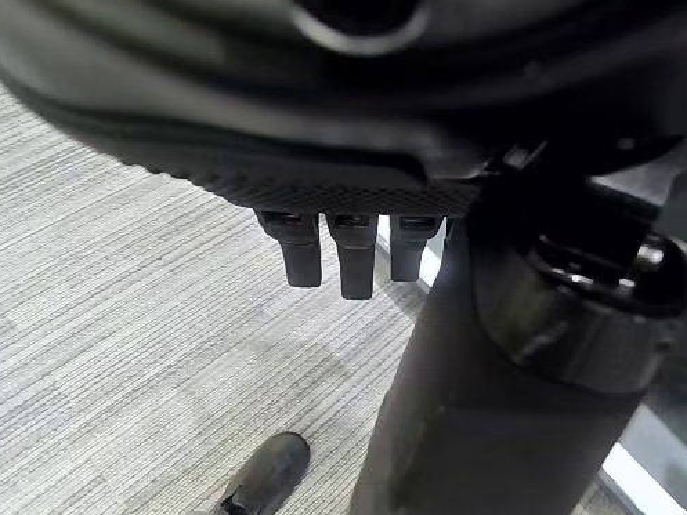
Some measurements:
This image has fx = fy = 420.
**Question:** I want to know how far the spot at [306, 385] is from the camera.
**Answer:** 62.5 cm

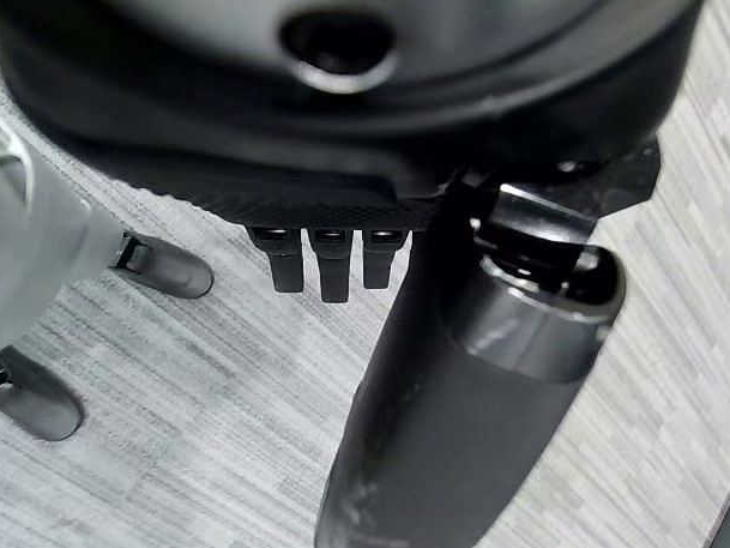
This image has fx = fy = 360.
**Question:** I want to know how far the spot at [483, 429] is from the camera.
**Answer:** 6.1 cm

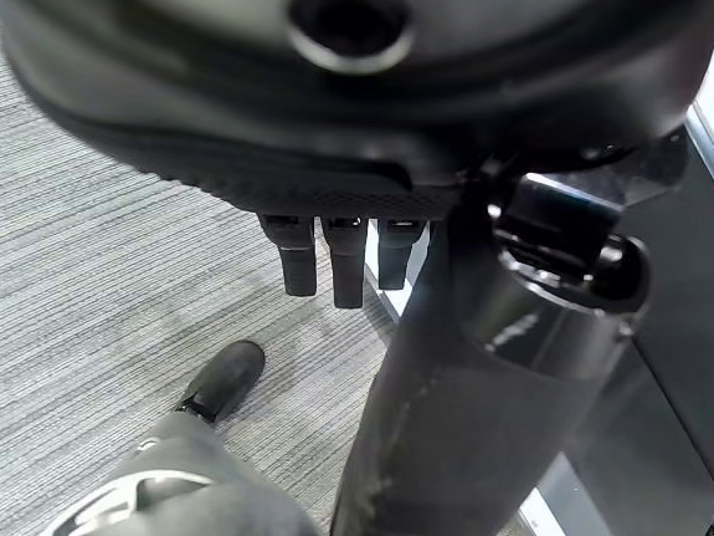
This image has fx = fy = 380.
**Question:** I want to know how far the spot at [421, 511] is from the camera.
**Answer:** 9.3 cm

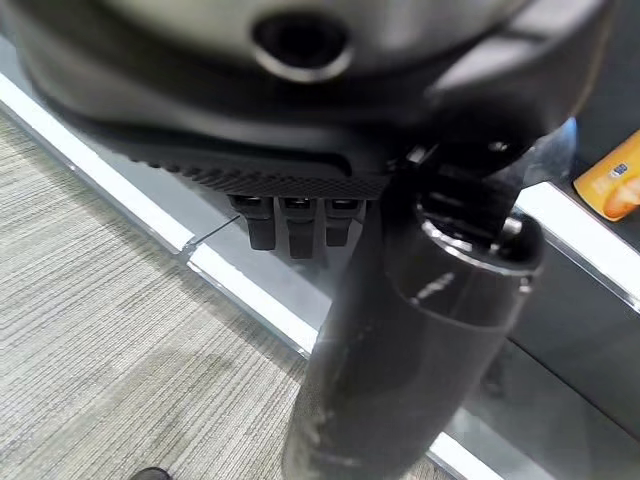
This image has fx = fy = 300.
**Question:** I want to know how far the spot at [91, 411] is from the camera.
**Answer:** 48.1 cm

